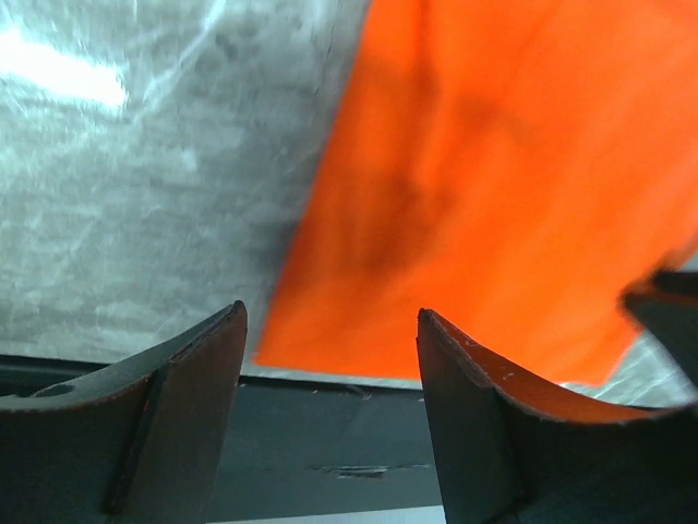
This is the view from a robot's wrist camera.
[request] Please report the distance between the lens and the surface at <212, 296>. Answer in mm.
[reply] 187 millimeters
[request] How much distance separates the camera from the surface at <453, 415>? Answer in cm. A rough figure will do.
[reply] 10 centimeters
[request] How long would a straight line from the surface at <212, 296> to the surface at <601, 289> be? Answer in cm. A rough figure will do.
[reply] 22 centimeters
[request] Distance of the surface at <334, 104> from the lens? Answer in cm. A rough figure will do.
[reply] 16 centimeters
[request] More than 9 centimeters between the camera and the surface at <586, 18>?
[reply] Yes
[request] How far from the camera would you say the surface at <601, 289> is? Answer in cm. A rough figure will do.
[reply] 25 centimeters
